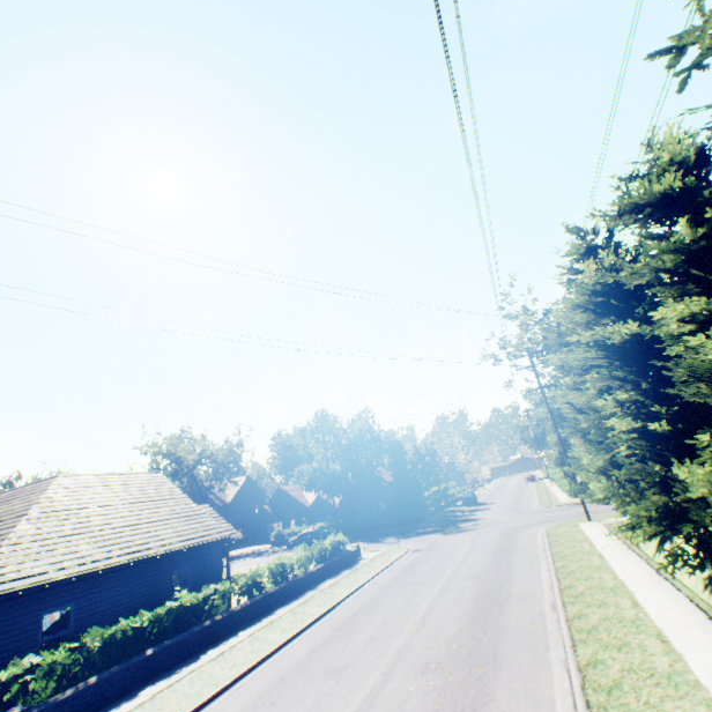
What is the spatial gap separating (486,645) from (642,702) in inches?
160

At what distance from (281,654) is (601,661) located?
9144 mm

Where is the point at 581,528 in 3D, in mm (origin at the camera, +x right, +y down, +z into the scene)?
(12935, 9908, 20922)

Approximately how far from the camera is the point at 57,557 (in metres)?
13.5

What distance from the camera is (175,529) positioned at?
18207 mm

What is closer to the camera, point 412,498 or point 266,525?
point 412,498

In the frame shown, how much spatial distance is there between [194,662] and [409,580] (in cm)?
952

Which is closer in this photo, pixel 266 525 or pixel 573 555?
pixel 573 555

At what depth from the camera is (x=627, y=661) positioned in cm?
745

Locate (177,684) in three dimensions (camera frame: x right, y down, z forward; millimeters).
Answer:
(-5191, 9595, 10800)

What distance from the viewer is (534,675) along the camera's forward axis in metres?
7.84

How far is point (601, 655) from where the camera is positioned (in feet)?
25.7

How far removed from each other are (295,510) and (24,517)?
46404 mm

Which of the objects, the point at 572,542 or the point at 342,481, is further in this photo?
the point at 342,481

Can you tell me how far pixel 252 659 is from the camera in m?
11.6

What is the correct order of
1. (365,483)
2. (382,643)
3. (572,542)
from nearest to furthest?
1. (382,643)
2. (572,542)
3. (365,483)

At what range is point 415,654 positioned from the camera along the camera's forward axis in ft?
32.4

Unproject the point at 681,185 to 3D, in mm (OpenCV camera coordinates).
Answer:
(6285, -3279, 7068)

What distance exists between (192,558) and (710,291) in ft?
69.5

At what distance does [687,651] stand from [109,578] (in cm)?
1781

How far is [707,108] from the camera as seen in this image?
13.1ft

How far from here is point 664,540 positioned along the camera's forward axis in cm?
1370

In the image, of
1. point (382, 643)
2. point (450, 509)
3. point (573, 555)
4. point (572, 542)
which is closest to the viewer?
point (382, 643)
